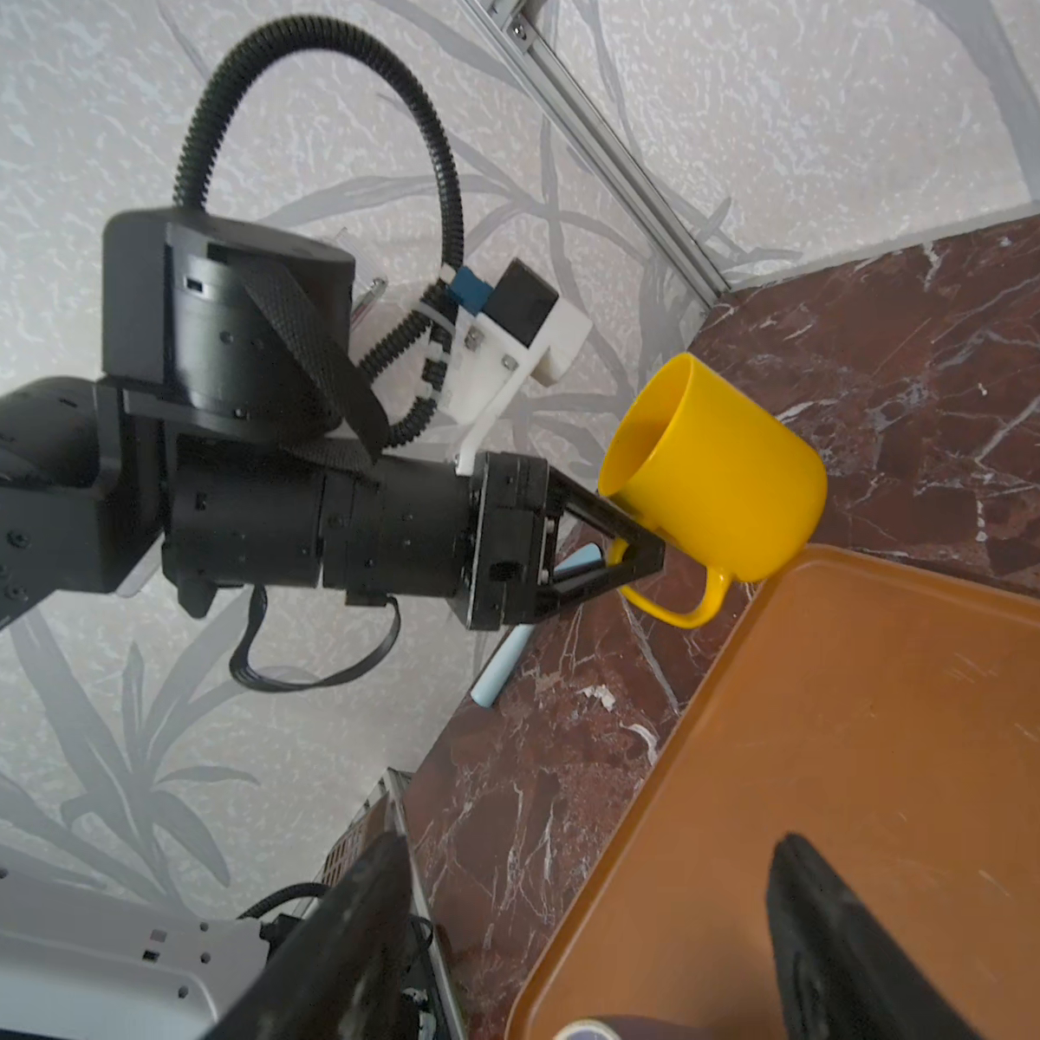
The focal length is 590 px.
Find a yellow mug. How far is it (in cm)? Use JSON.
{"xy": [708, 471], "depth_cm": 27.1}
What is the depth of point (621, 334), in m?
0.778
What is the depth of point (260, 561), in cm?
22.0
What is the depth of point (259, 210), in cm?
58.3
